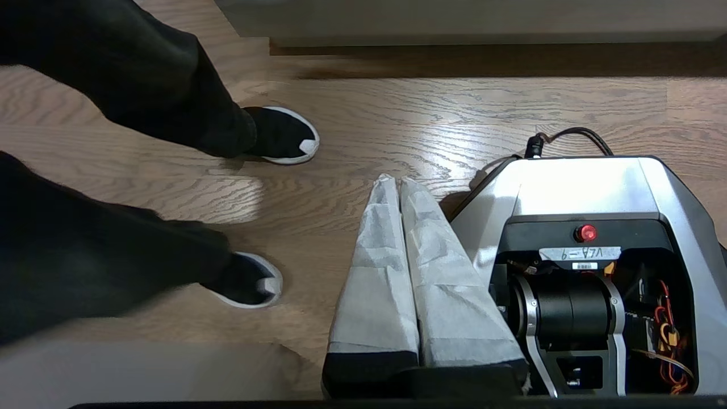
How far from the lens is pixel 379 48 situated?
2.794ft

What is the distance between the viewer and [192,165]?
0.858m

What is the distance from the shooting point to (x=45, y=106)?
0.868 metres

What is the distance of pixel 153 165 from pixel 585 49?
1.042 m

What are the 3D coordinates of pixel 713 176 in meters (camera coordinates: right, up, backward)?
(0.797, 0.083, -0.825)

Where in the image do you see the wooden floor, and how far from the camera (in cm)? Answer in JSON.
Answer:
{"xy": [397, 114], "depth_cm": 85.1}

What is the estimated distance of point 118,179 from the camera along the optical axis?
2.816ft

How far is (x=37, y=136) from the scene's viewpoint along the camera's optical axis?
867mm

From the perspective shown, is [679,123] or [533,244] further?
[679,123]

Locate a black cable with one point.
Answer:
[581, 130]

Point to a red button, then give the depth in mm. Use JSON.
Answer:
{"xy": [585, 233], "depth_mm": 576}

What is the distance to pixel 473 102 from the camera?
84.6 cm

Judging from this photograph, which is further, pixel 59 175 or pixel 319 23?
pixel 59 175

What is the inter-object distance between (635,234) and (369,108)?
57.3 cm

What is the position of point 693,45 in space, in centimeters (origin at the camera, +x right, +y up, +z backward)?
(75.6, 38.4, -82.8)

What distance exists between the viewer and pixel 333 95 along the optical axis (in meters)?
0.857

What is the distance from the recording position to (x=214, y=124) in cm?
60.5

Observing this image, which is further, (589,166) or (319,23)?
(319,23)

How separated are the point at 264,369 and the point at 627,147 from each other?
3.031 ft

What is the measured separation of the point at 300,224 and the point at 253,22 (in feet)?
1.416
